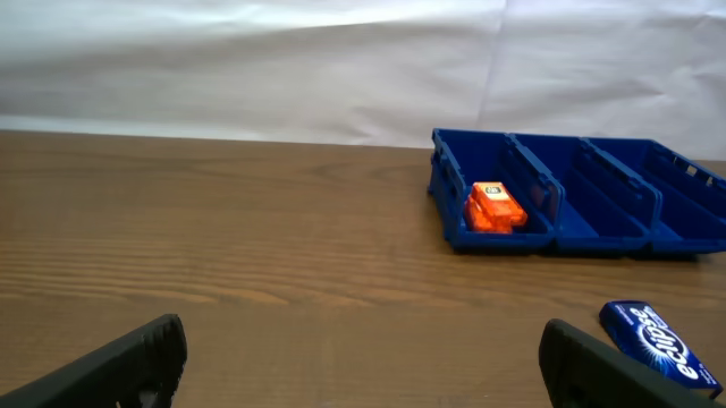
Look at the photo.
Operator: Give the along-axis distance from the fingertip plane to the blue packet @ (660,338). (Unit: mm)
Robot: About 144 mm.
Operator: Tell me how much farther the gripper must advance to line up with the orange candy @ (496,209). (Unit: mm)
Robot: Still 276 mm.
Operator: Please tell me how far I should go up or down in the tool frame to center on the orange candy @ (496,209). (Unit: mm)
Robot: It's 100 mm down.
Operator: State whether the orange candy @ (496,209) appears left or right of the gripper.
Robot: It's right for the orange candy @ (496,209).
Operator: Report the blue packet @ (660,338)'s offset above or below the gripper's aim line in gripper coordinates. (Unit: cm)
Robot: It's 13.8 cm down.
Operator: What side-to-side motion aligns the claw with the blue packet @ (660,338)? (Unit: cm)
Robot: Maybe 22.1 cm to the right.
